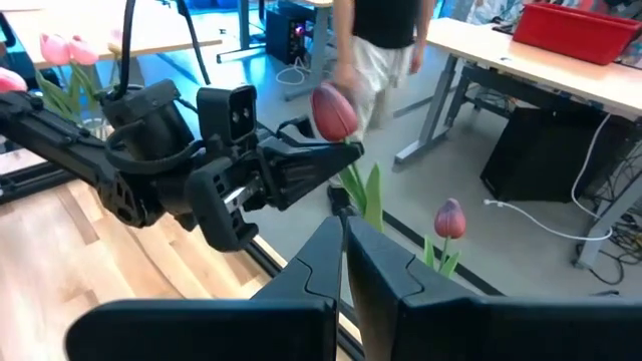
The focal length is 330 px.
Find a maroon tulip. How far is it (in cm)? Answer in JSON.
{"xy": [448, 220], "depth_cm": 35.7}
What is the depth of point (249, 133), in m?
0.297
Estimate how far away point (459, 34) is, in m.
2.026
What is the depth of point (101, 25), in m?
1.538
